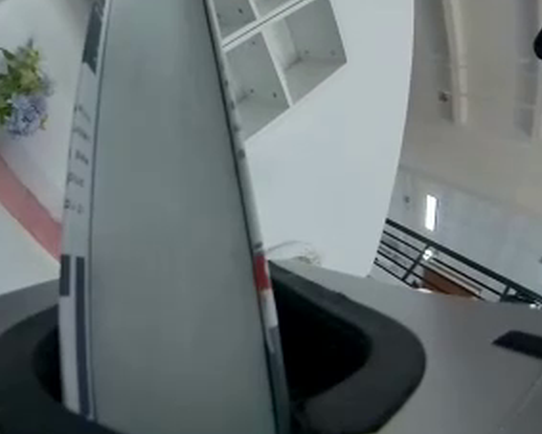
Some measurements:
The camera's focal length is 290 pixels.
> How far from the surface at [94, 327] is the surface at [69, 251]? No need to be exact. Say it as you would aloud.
two centimetres
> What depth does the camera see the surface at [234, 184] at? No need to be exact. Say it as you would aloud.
eight centimetres
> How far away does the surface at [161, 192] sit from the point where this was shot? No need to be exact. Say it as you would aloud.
eight centimetres
